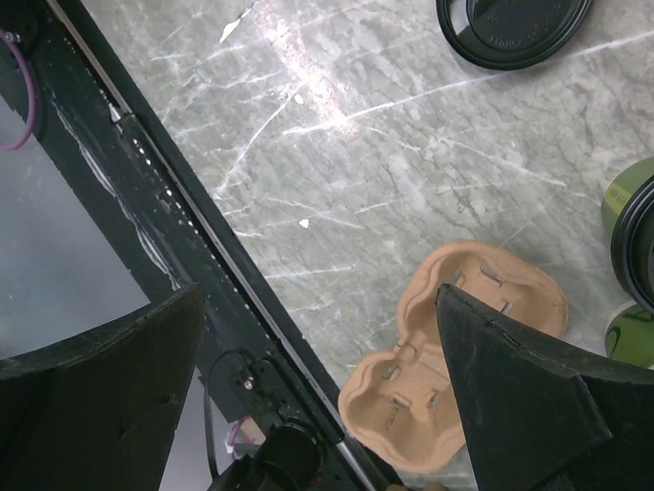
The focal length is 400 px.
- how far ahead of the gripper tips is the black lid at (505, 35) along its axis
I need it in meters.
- ~0.189 m
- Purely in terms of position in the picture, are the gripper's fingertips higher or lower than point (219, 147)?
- lower
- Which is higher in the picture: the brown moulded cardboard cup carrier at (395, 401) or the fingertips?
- the fingertips
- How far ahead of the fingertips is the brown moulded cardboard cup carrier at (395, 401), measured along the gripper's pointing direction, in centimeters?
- ~4.7 cm
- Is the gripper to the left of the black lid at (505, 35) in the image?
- yes
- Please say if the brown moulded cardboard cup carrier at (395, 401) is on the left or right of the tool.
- right
